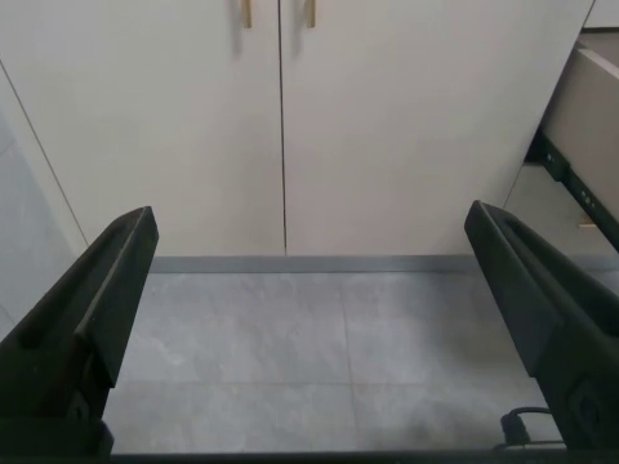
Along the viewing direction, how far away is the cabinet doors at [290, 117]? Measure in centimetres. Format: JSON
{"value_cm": 65.5}
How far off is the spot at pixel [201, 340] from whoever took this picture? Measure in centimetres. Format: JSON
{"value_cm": 86.7}
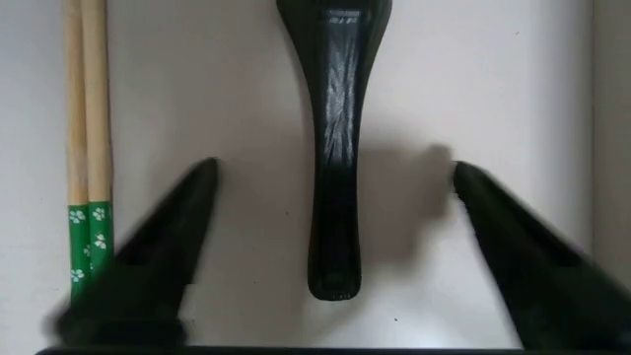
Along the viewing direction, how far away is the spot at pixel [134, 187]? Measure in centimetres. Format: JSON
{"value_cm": 14.1}
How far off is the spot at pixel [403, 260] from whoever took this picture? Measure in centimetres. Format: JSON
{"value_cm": 14.9}
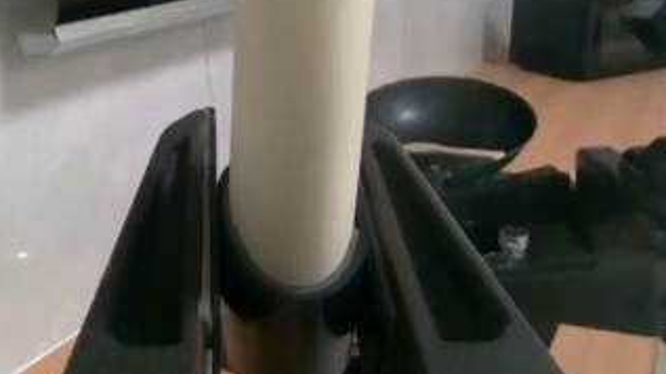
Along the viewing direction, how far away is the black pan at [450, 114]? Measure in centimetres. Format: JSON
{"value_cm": 116.8}
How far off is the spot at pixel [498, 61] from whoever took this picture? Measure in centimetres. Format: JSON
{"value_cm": 190.8}
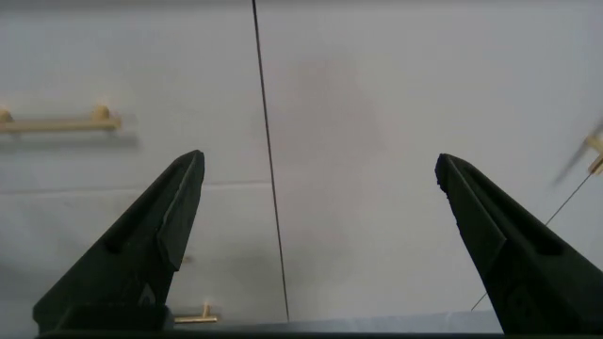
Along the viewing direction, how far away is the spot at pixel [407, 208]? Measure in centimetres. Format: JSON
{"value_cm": 42.0}
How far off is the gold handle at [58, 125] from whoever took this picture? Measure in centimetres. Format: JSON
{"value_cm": 27.2}
